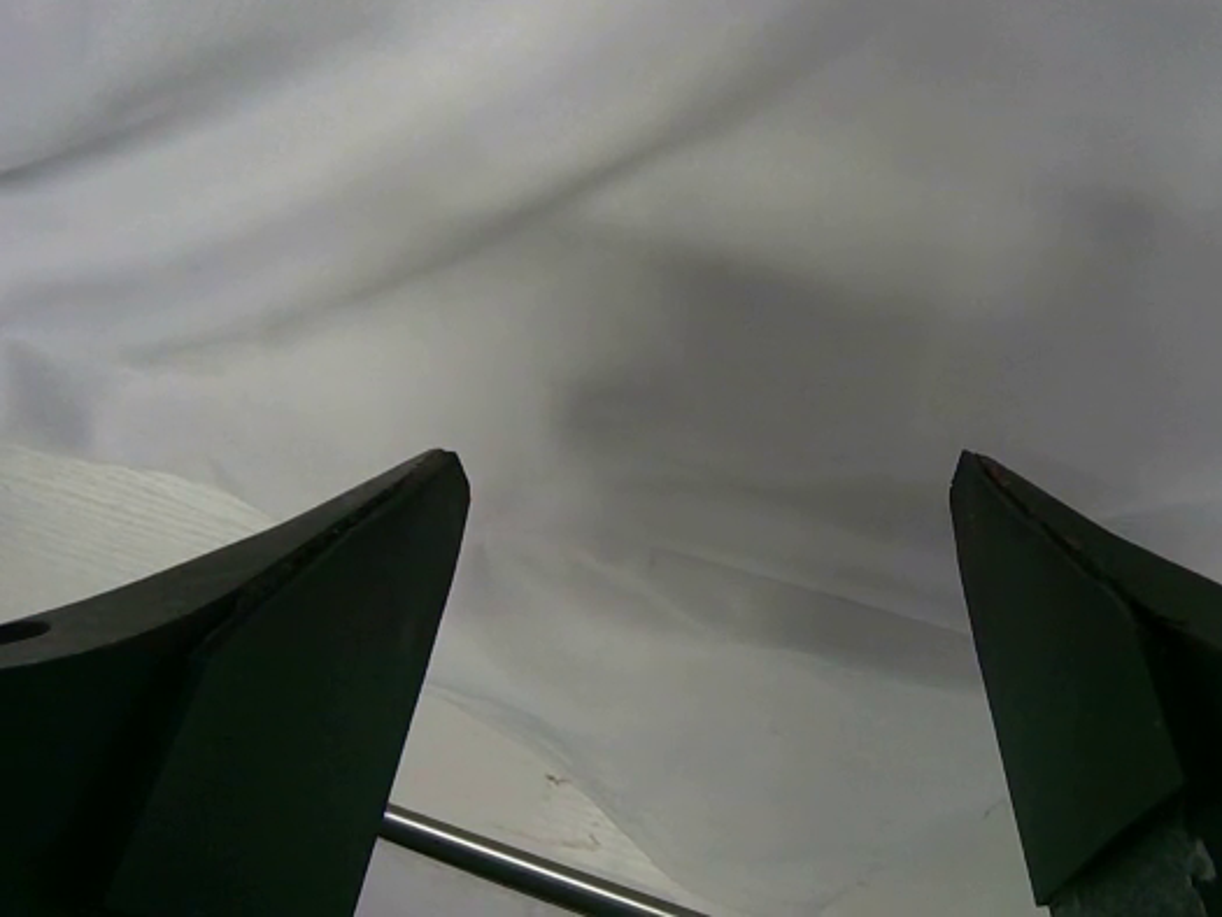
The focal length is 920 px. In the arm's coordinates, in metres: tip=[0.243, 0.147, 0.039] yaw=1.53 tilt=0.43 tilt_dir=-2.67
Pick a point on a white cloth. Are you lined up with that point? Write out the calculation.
White cloth: at (706, 166)
Where the gripper would land: (745, 387)
Offset right in the picture ≈ -0.007 m
Offset up in the picture ≈ 0.043 m
Picture right, in the arm's axes = (cos(yaw), sin(yaw)) = (cos(1.53), sin(1.53)) = (0.041, 0.999)
Picture up, in the arm's axes = (-sin(yaw), cos(yaw)) = (-0.999, 0.041)
Move = offset right * picture right + offset up * picture up = -0.007 * (0.041, 0.999) + 0.043 * (-0.999, 0.041) = (-0.043, -0.005) m
New position = tip + move = (0.243, 0.147) + (-0.043, -0.005) = (0.200, 0.142) m
Length of the move = sqrt((-0.043)^2 + (-0.005)^2) = 0.043 m
Lined up (within 0.02 m)? 0.043 >= 0.02, so no
